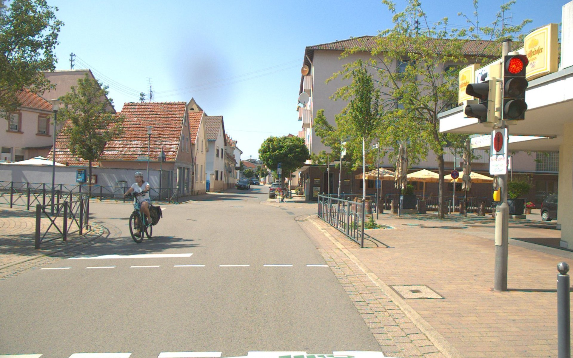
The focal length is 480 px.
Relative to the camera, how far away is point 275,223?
705 inches

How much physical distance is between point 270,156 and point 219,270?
30.3 metres

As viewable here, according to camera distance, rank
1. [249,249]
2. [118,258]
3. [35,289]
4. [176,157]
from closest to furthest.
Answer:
1. [35,289]
2. [118,258]
3. [249,249]
4. [176,157]

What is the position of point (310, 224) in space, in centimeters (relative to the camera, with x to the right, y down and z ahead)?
(74, 174, 1836)

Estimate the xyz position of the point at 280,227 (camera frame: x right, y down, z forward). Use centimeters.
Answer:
(-36, 163, 1606)

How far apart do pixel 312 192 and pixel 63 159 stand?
21.1 meters

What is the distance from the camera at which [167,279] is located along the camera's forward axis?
287 inches

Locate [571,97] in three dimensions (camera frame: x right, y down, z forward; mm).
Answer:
(4471, -1190, 7674)

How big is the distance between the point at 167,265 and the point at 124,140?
33460mm

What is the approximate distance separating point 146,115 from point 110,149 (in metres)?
8.05

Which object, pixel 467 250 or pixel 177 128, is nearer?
pixel 467 250

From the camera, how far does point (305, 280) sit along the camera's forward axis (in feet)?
23.5

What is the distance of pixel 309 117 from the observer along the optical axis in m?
41.5

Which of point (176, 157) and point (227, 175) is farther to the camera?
point (227, 175)

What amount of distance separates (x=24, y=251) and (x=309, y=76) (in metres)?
33.7

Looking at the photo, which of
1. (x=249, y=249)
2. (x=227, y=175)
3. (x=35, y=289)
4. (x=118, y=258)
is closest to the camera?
(x=35, y=289)

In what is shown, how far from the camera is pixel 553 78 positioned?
26.3ft

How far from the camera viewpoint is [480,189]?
4053 cm

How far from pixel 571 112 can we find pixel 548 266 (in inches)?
126

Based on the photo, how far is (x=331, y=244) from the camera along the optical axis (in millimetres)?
11489

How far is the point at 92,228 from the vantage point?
50.9 feet

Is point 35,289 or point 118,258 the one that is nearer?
point 35,289

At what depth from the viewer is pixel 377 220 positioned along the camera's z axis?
707 inches
